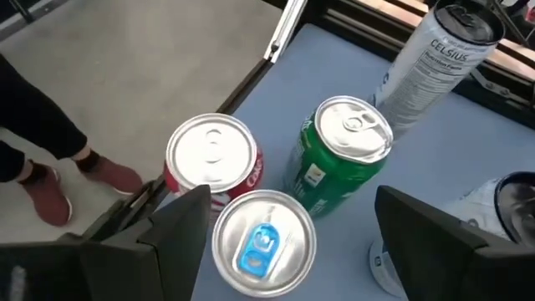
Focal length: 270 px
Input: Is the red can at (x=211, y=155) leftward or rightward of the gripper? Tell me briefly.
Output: With the gripper as reference, the red can at (x=211, y=155) sits to the left.
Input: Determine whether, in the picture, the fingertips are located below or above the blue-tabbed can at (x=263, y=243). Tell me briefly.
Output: In the picture, the fingertips are above the blue-tabbed can at (x=263, y=243).
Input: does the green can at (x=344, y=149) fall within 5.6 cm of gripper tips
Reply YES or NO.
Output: NO
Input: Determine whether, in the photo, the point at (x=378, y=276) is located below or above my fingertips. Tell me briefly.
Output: The point at (x=378, y=276) appears below the fingertips in the photo.
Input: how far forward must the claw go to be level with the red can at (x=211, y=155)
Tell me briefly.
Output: To be level with the red can at (x=211, y=155), the gripper must still advance 2 in.
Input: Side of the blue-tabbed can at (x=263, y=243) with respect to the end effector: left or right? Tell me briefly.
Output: Relative to the end effector, the blue-tabbed can at (x=263, y=243) falls on the left.
